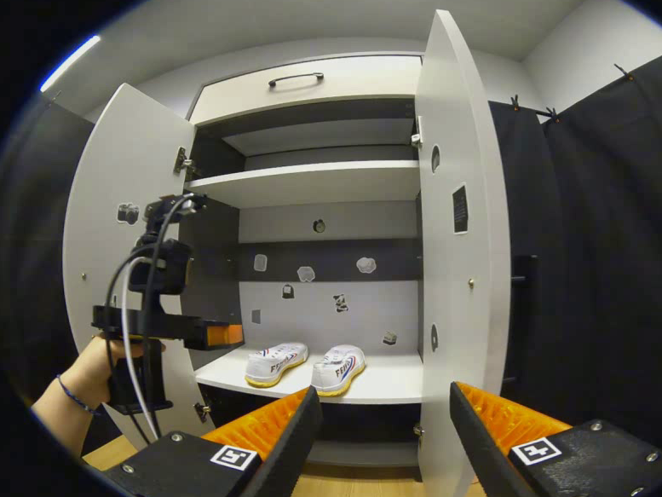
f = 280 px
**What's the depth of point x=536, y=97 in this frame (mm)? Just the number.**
1121

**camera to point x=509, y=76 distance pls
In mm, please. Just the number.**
1213

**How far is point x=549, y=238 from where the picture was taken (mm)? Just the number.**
696

